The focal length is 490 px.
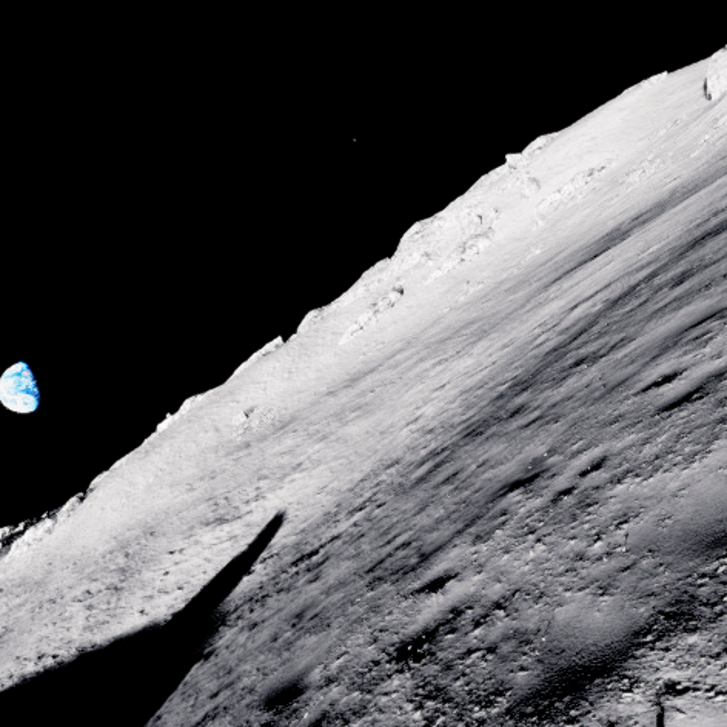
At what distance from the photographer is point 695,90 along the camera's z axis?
2236 inches

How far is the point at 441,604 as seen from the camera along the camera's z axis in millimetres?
5366

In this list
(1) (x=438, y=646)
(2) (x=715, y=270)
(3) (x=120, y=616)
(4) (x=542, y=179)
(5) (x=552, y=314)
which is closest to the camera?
(1) (x=438, y=646)

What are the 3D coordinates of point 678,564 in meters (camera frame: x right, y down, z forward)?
(2.21, 1.40, 3.30)

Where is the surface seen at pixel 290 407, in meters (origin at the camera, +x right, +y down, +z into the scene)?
(-9.31, 5.72, 65.25)

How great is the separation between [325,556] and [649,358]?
1073 centimetres

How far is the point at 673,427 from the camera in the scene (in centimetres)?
515

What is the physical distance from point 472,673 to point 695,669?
1824 millimetres

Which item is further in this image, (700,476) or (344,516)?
(344,516)

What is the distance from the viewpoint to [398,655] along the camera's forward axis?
5059 millimetres

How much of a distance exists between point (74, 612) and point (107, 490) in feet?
135

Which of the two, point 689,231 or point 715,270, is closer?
point 715,270

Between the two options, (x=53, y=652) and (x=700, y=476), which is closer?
(x=700, y=476)

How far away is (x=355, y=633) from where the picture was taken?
20.9ft

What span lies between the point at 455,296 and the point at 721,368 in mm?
57360

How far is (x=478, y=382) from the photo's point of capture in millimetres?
21618

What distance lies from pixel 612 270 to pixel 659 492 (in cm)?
1935

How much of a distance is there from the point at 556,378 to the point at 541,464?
17.5ft

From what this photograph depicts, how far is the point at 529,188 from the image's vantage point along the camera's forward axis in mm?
68229

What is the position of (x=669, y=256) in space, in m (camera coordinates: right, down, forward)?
(9.79, -3.42, 15.14)

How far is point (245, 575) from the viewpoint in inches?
1013

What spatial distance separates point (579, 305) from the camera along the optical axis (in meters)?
19.1

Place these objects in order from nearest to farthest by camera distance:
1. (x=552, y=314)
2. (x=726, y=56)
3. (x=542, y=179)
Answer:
(x=552, y=314) → (x=726, y=56) → (x=542, y=179)
